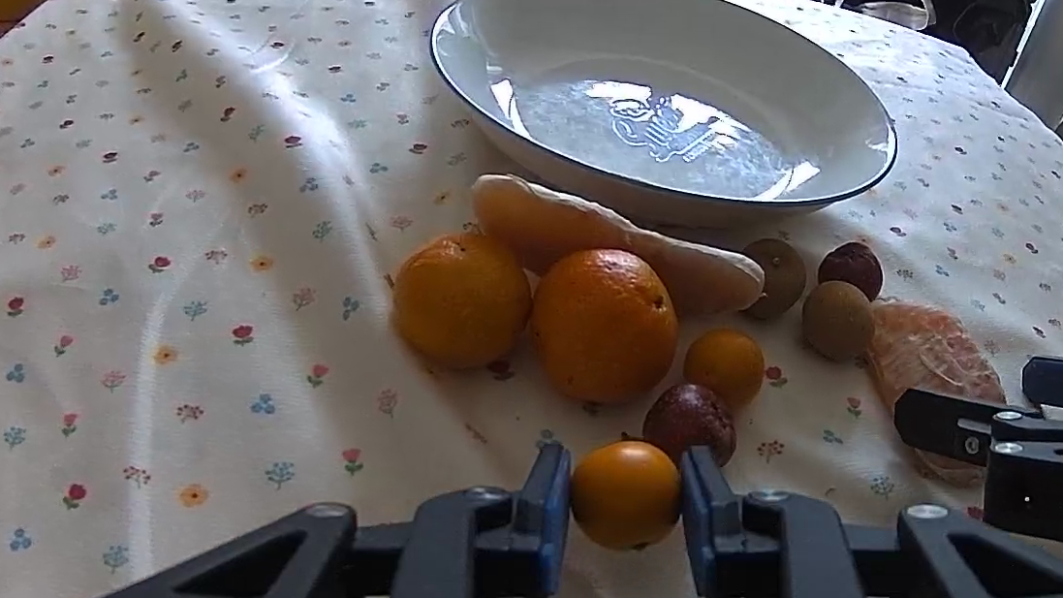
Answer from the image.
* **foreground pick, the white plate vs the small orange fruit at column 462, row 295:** small orange fruit
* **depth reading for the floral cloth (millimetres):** 208
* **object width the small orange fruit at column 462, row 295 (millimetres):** 39
